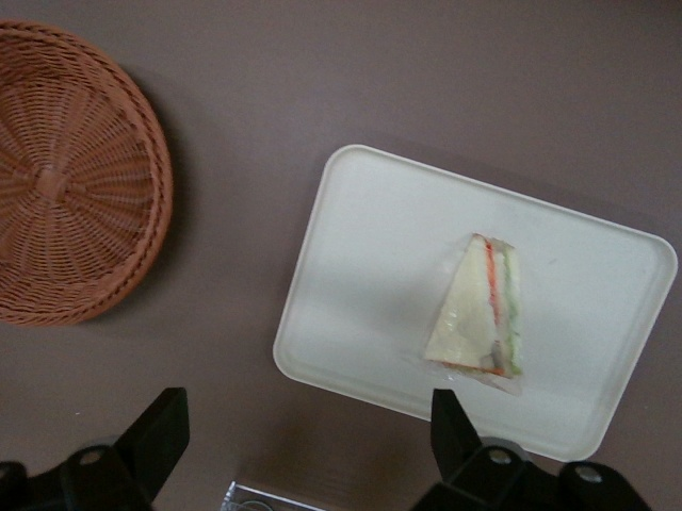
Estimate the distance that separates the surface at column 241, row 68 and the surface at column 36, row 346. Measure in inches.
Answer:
The estimated distance from the surface at column 36, row 346 to the surface at column 241, row 68 is 15.7 inches.
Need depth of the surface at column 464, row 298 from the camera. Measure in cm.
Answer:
From where the picture was taken, the surface at column 464, row 298 is about 44.2 centimeters away.
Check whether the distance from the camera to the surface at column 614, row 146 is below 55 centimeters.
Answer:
yes
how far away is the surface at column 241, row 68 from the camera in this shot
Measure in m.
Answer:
The distance between the lens and the surface at column 241, row 68 is 0.425 meters.
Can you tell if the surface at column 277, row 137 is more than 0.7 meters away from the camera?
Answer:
no
